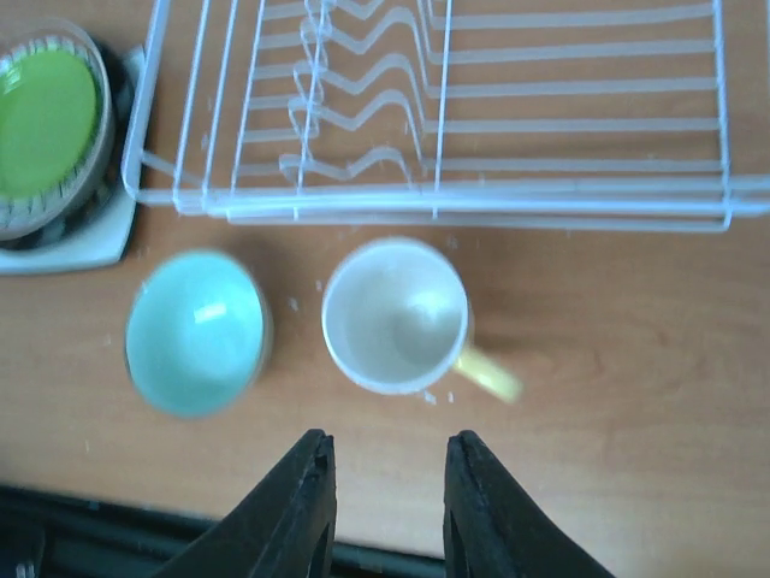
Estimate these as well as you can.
The off-center distance of the mug seen at (397, 314) from the gripper centerline is 0.5 cm to the right.
In camera coordinates, the mug seen at (397, 314) has a depth of 34.2 cm.
